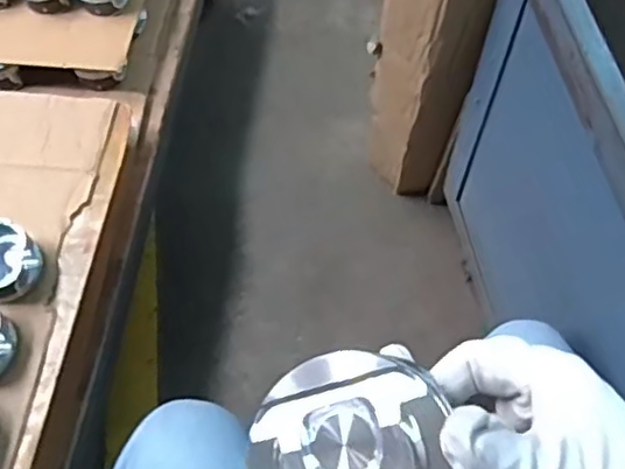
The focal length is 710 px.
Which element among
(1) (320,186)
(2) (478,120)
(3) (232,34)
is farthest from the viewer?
(3) (232,34)

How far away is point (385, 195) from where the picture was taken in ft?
3.888

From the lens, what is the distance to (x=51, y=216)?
0.914 metres

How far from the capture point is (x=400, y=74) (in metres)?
0.853

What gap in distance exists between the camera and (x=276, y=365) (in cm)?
108.6

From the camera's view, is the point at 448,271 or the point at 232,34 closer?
the point at 448,271

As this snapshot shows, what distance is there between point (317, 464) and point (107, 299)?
27.46 inches

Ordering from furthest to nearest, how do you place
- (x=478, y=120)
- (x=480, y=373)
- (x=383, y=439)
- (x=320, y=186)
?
(x=320, y=186) > (x=478, y=120) > (x=480, y=373) > (x=383, y=439)

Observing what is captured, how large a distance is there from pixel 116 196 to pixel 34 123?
0.156 metres

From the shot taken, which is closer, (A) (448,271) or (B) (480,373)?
(B) (480,373)

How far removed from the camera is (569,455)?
0.283 metres

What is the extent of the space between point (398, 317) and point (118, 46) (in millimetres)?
586

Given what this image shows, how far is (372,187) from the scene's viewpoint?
1.190 meters

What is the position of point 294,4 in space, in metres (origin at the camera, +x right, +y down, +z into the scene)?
(-0.036, -0.459, 1.379)

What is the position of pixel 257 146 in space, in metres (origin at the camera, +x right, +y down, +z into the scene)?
(-0.095, -0.153, 1.213)

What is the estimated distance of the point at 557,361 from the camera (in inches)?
12.46

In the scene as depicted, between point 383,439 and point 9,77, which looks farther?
point 9,77

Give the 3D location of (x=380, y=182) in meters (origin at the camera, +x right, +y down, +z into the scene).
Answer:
(0.115, -0.089, 1.189)

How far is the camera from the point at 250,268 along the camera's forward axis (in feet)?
3.813

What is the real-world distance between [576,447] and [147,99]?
90.1 centimetres

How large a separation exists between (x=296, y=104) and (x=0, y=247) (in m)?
0.602

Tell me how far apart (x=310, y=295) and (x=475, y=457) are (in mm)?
885

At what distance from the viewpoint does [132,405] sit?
40.23 inches
